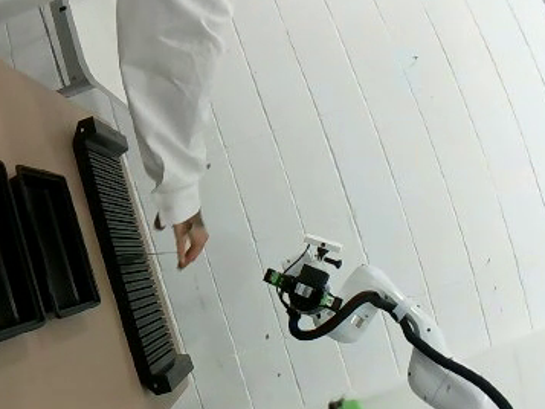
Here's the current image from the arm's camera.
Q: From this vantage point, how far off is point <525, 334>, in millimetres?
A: around 1930 millimetres
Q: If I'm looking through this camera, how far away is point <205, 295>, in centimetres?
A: around 208.0 centimetres
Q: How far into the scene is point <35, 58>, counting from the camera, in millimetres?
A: around 2246 millimetres
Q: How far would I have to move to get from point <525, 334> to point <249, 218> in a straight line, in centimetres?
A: around 116.6 centimetres
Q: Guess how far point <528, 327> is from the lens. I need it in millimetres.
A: around 1972 millimetres
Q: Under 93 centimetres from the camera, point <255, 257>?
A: no
